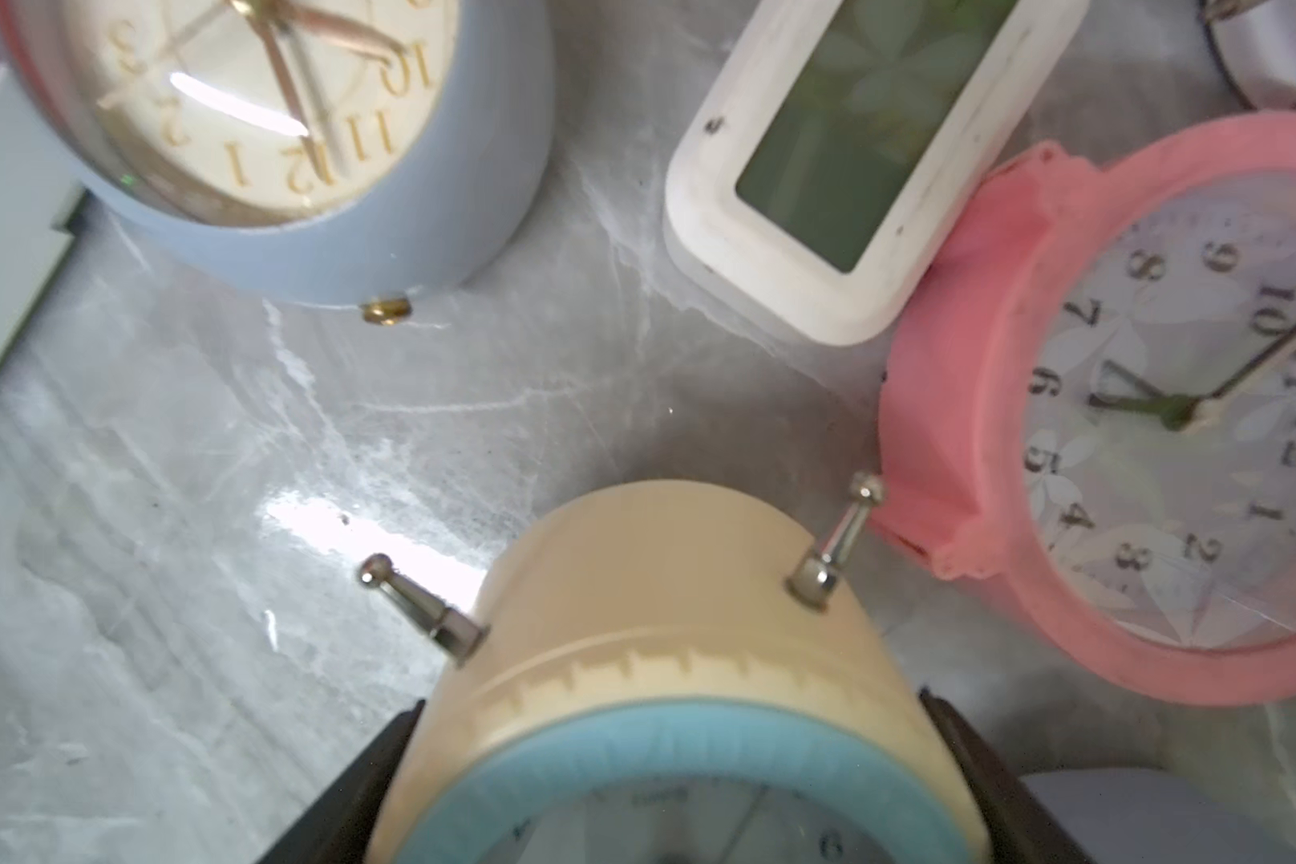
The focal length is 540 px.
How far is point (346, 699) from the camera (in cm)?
14.7
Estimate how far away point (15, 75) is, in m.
0.081
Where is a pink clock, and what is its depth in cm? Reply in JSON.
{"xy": [1147, 424], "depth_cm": 11.4}
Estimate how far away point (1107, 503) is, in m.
0.116
